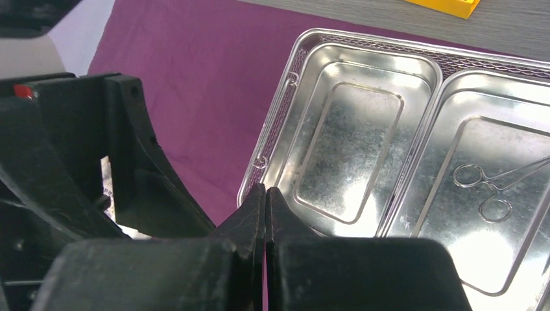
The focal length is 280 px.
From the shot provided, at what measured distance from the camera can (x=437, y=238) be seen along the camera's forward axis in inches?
12.21

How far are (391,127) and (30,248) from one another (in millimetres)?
345

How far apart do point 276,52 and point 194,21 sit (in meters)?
0.199

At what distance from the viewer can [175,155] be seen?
50.3cm

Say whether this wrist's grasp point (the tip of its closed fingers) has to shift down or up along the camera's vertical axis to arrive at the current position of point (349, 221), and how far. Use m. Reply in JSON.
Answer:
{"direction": "down", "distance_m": 0.060}

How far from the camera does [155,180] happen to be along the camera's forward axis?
170mm

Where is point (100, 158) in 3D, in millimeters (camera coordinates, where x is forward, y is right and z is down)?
(164, -101, 0)

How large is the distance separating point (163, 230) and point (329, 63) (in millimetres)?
308

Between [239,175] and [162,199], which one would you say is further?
[239,175]

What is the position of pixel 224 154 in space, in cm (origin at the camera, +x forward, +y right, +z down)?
(45.6, -7.7, -0.7)

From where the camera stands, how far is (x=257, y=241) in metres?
0.076

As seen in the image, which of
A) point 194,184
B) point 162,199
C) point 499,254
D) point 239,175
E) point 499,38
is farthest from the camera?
point 194,184

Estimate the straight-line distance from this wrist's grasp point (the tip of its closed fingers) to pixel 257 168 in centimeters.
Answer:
20.5

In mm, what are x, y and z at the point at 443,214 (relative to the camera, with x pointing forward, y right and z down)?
(310, 192, 61)

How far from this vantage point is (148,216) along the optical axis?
7.17 inches

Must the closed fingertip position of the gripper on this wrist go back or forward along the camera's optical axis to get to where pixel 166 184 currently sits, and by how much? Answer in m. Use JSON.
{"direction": "forward", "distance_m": 0.021}

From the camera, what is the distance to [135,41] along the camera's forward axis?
0.598 metres

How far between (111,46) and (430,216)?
27.91 inches

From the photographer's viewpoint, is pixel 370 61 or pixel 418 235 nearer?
pixel 418 235

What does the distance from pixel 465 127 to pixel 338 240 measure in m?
0.349

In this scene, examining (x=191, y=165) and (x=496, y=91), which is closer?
(x=496, y=91)

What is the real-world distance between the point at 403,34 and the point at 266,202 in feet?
1.135

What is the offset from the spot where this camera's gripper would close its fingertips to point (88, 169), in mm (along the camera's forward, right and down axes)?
(6, -99, -12)

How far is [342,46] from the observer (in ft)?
1.121

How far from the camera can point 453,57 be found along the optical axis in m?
0.271

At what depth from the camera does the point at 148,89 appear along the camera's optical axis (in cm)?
55.9

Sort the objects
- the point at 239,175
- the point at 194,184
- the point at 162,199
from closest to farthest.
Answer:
1. the point at 162,199
2. the point at 239,175
3. the point at 194,184
